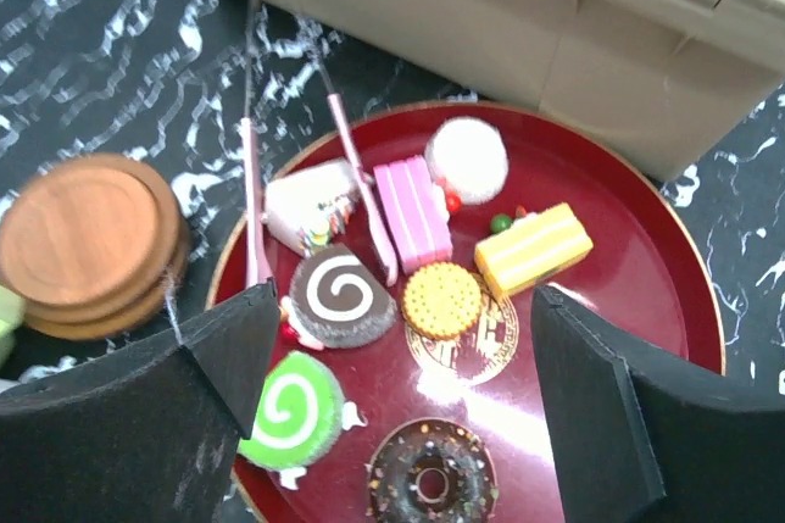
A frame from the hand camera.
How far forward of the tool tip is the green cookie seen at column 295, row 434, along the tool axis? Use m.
0.015 metres
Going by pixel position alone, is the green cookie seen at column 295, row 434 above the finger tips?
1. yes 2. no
2
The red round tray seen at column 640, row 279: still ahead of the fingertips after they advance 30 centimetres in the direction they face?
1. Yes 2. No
2
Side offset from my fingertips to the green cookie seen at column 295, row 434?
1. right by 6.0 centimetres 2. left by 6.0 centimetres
2
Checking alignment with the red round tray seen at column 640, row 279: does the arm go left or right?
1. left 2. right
2
